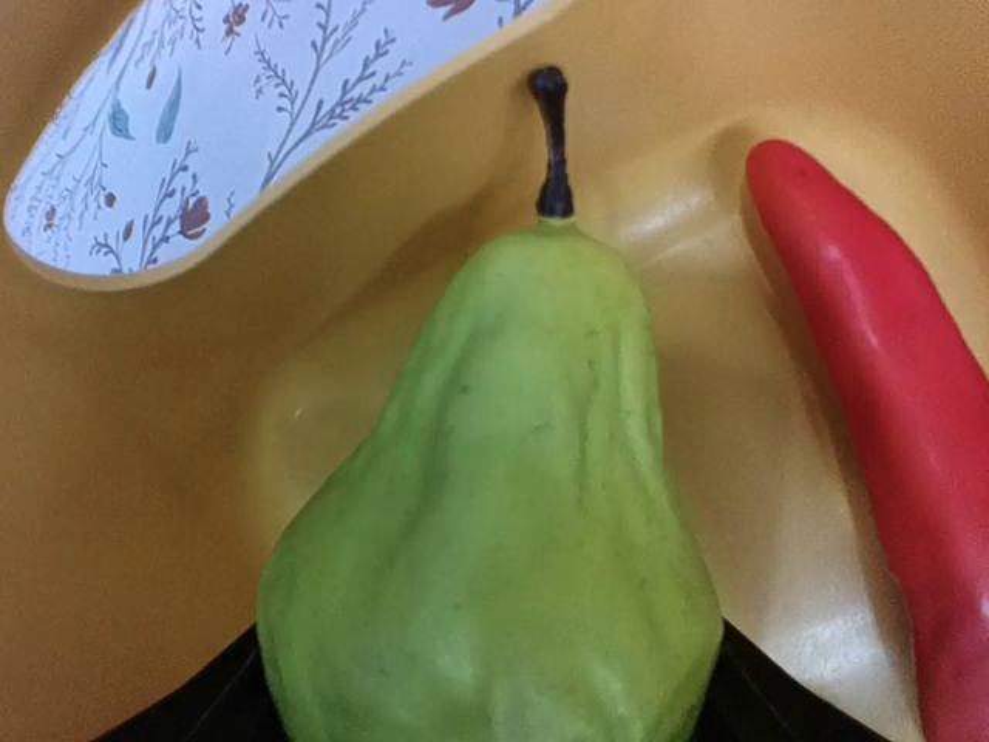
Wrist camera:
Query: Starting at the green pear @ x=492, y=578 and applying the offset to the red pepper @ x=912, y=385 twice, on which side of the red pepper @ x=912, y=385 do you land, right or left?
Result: right
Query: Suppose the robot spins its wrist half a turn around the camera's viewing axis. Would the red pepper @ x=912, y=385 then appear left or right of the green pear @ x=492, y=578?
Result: left
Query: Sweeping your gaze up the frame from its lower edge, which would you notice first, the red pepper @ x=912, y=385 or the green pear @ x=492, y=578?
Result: the green pear
